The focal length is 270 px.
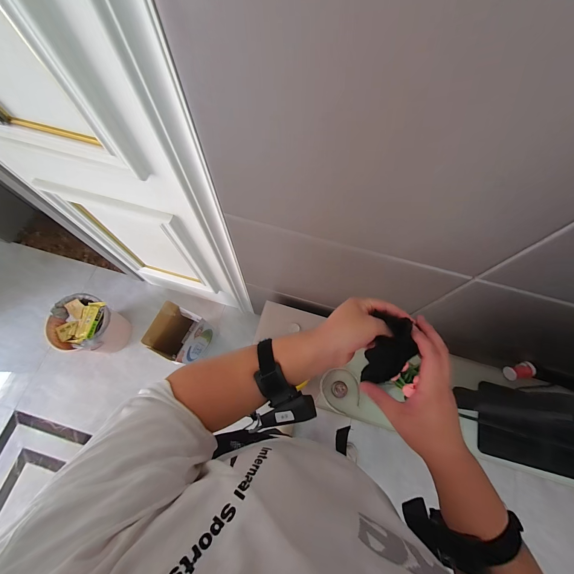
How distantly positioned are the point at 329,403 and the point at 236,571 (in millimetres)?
831

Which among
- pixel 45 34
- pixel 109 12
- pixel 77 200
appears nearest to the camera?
pixel 109 12

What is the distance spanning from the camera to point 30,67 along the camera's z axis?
1.859 feet

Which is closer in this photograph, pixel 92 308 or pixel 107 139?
pixel 107 139

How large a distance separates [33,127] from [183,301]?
0.994 m

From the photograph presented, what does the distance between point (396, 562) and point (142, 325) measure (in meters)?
1.561

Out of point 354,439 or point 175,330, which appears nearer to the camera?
point 175,330

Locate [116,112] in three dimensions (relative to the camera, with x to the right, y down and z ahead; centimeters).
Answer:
(-28.7, -29.4, 46.2)

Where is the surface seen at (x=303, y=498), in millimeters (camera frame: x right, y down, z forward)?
(15, 195, 254)

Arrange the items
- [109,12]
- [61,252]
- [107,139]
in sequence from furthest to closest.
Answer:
[61,252] → [107,139] → [109,12]

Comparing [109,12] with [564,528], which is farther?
[564,528]

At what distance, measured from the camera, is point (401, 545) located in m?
0.255

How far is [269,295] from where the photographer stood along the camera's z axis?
1157mm

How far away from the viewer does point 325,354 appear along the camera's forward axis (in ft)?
1.121

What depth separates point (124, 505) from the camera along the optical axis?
200 mm

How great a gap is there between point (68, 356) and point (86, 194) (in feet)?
3.015

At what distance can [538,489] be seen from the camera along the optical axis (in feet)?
4.264

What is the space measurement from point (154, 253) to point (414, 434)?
1.136 m

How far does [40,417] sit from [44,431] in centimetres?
7.5

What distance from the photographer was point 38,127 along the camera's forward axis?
608mm

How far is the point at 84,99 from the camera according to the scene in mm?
433

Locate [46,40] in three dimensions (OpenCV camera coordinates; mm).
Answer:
(-312, -320, 357)

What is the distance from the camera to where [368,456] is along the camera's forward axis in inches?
51.27
